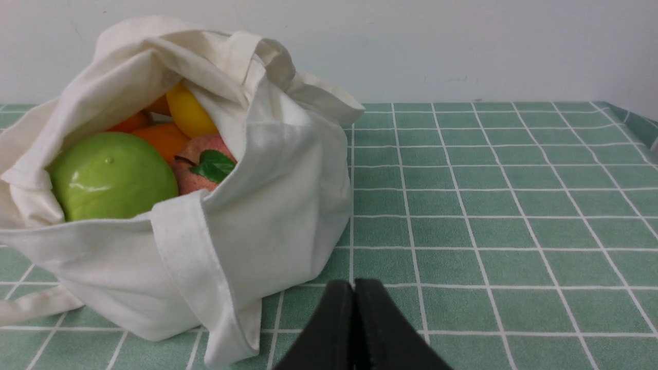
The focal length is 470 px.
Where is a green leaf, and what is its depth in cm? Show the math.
Location: (203, 165)
Endpoints: (205, 177), (223, 154)
Apparent size = sqrt((223 - 205)**2 + (177 - 154)**2) = 29 px
Actual size ~ 2.2 cm
Distance from the camera = focal length * actual size / apparent size = 470 * 2.2 / 29 = 35.7 cm
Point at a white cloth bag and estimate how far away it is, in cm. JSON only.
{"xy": [277, 206], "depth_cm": 27.1}
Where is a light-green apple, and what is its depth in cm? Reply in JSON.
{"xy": [111, 176], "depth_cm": 28.6}
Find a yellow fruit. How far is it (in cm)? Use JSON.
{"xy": [189, 114], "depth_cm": 37.0}
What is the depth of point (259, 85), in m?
0.313
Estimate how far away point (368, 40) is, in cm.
53.3
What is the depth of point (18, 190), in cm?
27.4
